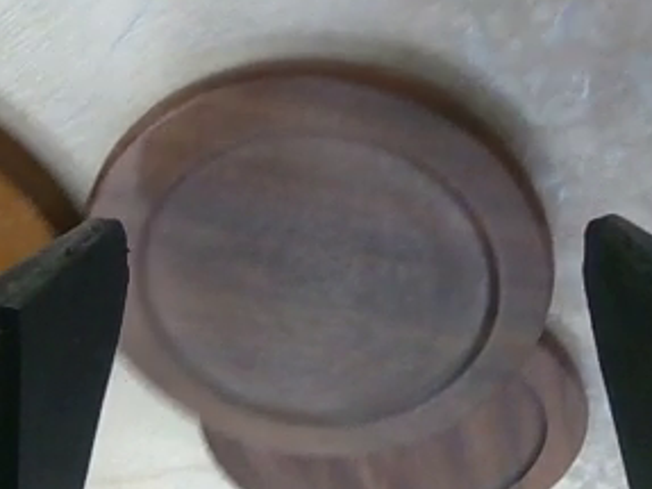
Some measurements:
Measured from the camera, is the surface at (537, 458) farther than the surface at (450, 87)?
a. No
b. Yes
b
Depth check: is the surface at (575, 76) in front of the surface at (241, 485) from the camera's point of view?
a. Yes
b. No
a
Which is further into the scene, the surface at (639, 137) or the surface at (559, 333)?
a. the surface at (559, 333)
b. the surface at (639, 137)
a
What's the as-the-crow-flies distance from the surface at (450, 87) to the surface at (639, 137)?
a. 179 millimeters
b. 17 millimeters
c. 82 millimeters
d. 37 millimeters
d
Range to the surface at (346, 183)?
a. 163 millimeters
b. 404 millimeters
c. 256 millimeters
a
